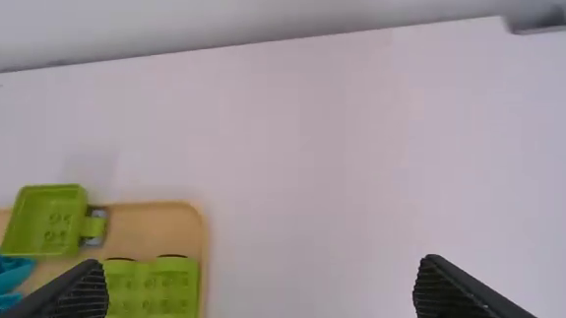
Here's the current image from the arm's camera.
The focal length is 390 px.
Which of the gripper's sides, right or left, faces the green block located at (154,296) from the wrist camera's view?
left
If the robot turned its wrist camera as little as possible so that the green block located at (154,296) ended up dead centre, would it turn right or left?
left
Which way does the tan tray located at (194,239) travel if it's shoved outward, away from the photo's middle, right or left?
left
